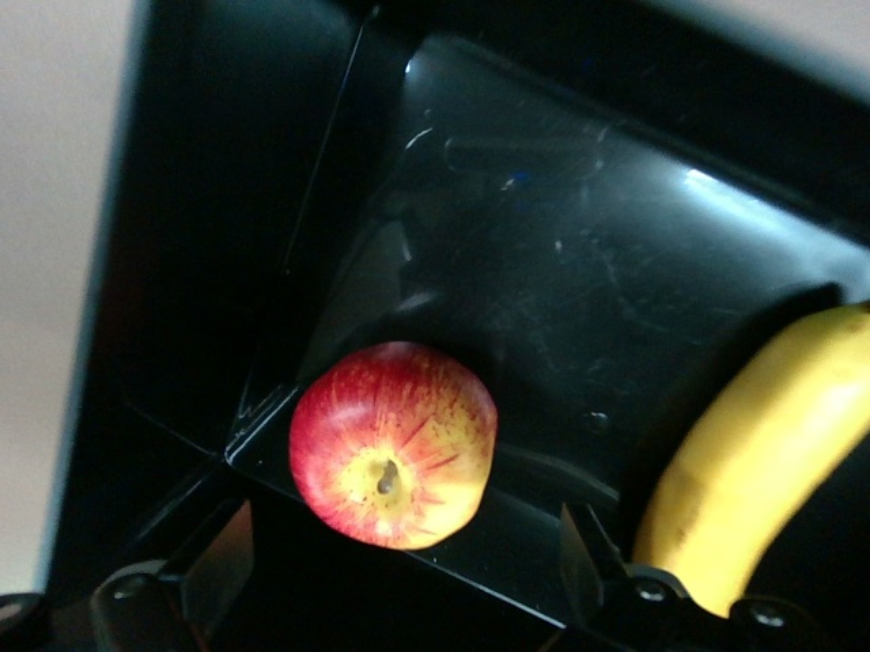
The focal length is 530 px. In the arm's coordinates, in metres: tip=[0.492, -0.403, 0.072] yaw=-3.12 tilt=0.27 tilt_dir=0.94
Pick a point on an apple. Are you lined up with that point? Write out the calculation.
Apple: pixel (394, 428)
Where the gripper would land: (412, 514)
Gap right in the picture ~ -0.005 m
Gap up in the picture ~ 0.029 m
Picture right, in the arm's axes = (cos(yaw), sin(yaw)) = (cos(-3.12), sin(-3.12)) = (-1.000, -0.022)
Picture up, in the arm's axes = (-sin(yaw), cos(yaw)) = (0.022, -1.000)
Move = gap right * picture right + gap up * picture up = -0.005 * (-1.000, -0.022) + 0.029 * (0.022, -1.000) = (0.006, -0.029) m
Goal = tip + move = (0.492, -0.403) + (0.006, -0.029) = (0.498, -0.432) m
Distance to move = sqrt(0.006**2 + (-0.029)**2) = 0.030 m
Lined up (within 0.02 m)? 0.030 >= 0.02, so no
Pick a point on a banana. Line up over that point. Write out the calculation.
Banana: pixel (790, 417)
Where the gripper would land: (412, 514)
Gap right in the picture ~ 0.122 m
Gap up in the picture ~ 0.027 m
Picture right, in the arm's axes = (cos(yaw), sin(yaw)) = (cos(-3.12), sin(-3.12)) = (-1.000, -0.022)
Picture up, in the arm's axes = (-sin(yaw), cos(yaw)) = (0.022, -1.000)
Move = gap right * picture right + gap up * picture up = 0.122 * (-1.000, -0.022) + 0.027 * (0.022, -1.000) = (-0.121, -0.030) m
Goal = tip + move = (0.492, -0.403) + (-0.121, -0.030) = (0.371, -0.433) m
Distance to move = sqrt((-0.121)**2 + (-0.030)**2) = 0.125 m
Lined up before the move (within 0.02 m)? 0.125 >= 0.02, so no
